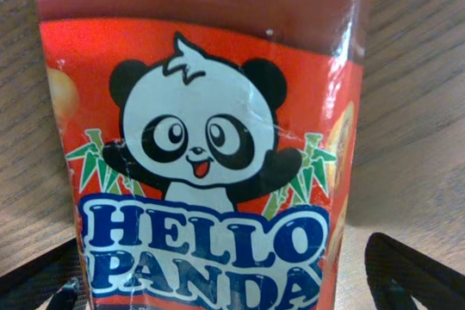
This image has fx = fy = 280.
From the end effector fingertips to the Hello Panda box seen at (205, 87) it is 2.6 inches.
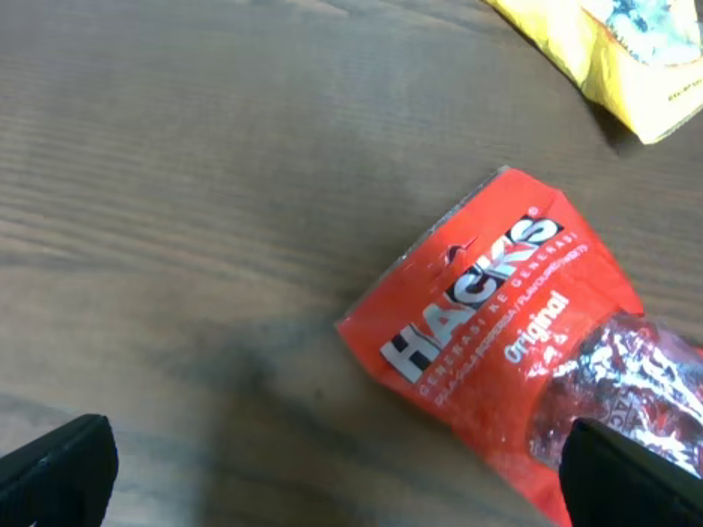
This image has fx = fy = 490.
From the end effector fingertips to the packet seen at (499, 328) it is 4.0 inches.
